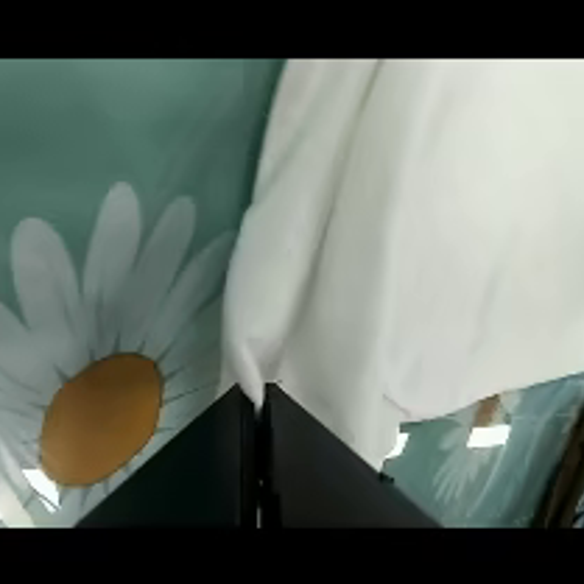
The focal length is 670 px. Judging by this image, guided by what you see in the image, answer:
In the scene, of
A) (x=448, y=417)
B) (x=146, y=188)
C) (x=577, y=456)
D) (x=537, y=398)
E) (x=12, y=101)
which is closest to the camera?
(x=12, y=101)

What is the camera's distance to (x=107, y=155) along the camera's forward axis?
0.480 feet

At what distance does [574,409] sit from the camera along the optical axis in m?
0.62

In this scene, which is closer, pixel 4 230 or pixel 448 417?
pixel 4 230

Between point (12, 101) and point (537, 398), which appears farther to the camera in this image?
point (537, 398)

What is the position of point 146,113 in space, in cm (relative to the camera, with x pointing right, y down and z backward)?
(-3.3, -4.0, -15.0)

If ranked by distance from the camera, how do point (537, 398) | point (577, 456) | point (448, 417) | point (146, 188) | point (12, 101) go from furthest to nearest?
point (577, 456)
point (537, 398)
point (448, 417)
point (146, 188)
point (12, 101)

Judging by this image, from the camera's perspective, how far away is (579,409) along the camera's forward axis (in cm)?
63.6

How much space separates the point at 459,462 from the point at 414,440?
0.291 feet

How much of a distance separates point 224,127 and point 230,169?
0.46 inches

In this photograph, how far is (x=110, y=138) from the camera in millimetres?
145

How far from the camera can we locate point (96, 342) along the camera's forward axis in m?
0.16

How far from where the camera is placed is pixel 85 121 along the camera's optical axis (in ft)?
0.46

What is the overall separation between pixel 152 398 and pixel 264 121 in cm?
8.2

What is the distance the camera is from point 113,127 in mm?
144

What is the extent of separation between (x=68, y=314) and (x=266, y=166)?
0.222ft

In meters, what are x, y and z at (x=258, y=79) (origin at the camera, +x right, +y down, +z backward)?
(-0.009, -0.054, -0.172)

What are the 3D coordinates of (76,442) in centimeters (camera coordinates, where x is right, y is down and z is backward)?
(-5.5, 3.9, -16.9)

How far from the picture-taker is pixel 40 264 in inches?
5.64

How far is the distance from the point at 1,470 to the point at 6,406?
17mm

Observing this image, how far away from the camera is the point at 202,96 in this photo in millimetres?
160

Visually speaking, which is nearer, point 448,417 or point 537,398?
point 448,417
